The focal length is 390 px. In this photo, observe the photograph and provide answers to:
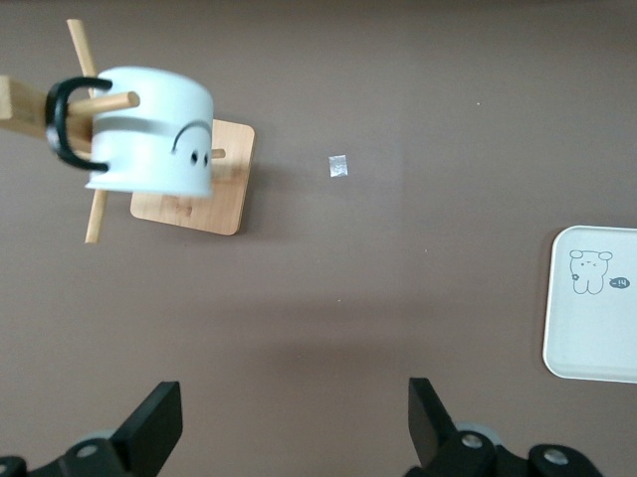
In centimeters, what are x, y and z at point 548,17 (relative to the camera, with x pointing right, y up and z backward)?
(31.7, 31.5, -53.4)

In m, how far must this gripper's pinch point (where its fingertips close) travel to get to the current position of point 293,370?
0.427

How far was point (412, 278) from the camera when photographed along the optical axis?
21.97 inches

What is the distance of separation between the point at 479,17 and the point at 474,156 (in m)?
0.195

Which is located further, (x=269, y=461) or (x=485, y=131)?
(x=269, y=461)

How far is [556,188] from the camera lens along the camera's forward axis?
1.786 ft

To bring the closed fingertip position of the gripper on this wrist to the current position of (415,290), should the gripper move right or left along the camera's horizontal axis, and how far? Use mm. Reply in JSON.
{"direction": "right", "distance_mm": 146}

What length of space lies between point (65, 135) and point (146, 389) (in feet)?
1.480

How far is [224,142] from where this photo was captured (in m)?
0.554

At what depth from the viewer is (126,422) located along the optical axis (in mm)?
118

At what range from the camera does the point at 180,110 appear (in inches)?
11.22

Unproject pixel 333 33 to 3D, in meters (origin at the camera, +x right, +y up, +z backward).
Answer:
(0.017, 0.299, -0.545)

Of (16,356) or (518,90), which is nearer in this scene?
(518,90)

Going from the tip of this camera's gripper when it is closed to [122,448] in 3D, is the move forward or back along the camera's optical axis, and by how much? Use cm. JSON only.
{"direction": "back", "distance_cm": 5.2}

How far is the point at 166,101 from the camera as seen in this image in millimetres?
278

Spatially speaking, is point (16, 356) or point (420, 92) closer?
point (420, 92)

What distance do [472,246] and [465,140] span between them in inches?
5.99

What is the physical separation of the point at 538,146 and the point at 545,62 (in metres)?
0.118

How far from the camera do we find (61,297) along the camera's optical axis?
579mm

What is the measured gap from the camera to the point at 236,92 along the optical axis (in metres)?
0.554

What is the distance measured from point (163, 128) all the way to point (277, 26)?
35.6 cm

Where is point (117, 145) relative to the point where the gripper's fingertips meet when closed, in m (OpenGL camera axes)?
(-0.134, 0.131, -0.108)

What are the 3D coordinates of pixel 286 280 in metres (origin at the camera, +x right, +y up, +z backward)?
(-0.052, -0.055, -0.565)

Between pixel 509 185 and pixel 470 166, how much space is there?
62mm

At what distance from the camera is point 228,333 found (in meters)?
0.572
